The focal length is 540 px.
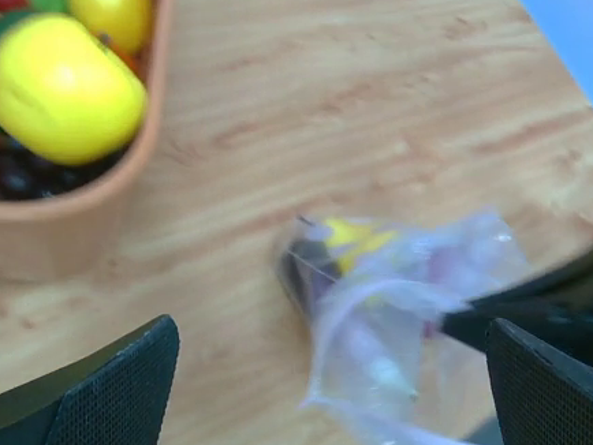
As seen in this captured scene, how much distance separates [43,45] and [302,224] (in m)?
0.285

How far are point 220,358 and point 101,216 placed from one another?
16.9cm

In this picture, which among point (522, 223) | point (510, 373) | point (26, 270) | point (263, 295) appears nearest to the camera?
point (510, 373)

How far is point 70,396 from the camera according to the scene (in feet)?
0.292

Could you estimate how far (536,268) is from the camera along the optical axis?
0.590m

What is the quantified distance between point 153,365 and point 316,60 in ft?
1.776

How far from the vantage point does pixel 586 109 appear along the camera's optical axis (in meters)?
0.745

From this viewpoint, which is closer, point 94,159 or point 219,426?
point 94,159

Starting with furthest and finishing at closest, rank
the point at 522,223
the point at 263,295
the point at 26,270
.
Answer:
the point at 522,223, the point at 263,295, the point at 26,270

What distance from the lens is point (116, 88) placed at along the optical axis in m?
0.304

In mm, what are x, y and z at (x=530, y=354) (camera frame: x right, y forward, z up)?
(50, 109, -28)

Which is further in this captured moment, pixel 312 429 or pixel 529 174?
pixel 529 174

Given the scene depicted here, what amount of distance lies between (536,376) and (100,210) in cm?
27.4

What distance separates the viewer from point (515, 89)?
2.342ft

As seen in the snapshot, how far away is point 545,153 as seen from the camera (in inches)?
26.71

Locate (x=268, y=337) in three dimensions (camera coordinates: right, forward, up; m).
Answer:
(-0.024, 0.464, -0.101)

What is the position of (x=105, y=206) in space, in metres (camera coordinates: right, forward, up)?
(-0.112, 0.324, 0.009)

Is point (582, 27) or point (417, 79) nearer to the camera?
point (417, 79)

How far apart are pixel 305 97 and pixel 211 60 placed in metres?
0.105

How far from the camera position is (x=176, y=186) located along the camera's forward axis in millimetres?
501

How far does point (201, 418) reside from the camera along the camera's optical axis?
0.420m

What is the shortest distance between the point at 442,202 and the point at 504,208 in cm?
8.7

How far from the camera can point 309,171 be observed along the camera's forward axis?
552 millimetres
